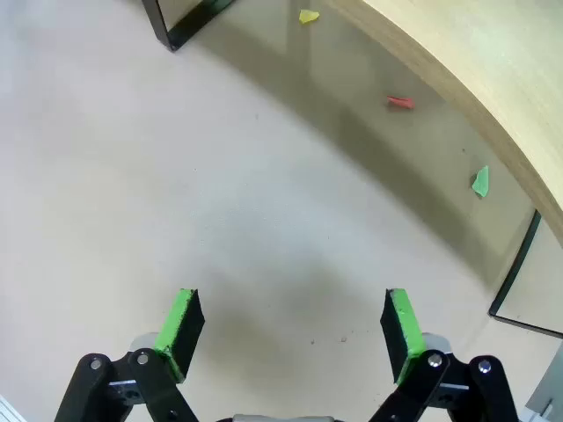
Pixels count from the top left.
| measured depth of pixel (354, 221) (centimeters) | 25 |
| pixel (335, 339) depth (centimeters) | 25 |
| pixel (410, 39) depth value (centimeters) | 9 |
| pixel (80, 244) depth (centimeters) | 23 |
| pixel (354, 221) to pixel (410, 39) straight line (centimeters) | 17 |
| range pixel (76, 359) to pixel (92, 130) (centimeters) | 20 |
